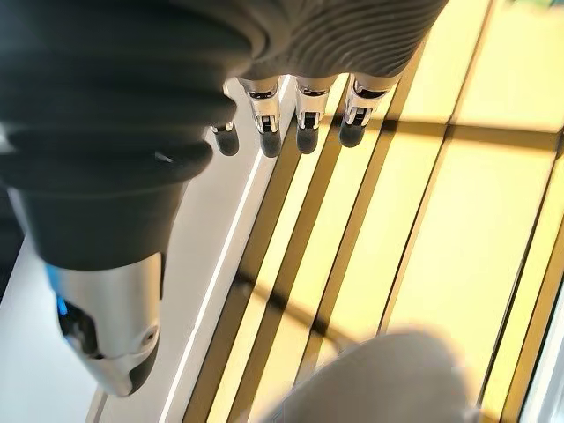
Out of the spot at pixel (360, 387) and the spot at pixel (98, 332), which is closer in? the spot at pixel (98, 332)
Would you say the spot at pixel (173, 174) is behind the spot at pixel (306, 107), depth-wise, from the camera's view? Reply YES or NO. NO
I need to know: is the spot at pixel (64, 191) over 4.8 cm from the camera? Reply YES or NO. YES
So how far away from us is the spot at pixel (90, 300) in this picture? about 8.2 cm
